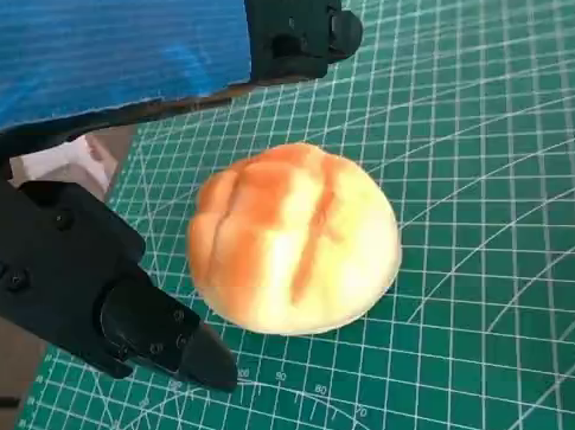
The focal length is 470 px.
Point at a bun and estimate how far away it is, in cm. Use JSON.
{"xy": [292, 237], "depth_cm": 15.1}
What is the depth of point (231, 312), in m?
0.158
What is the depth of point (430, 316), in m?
0.161
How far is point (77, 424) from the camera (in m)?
0.201
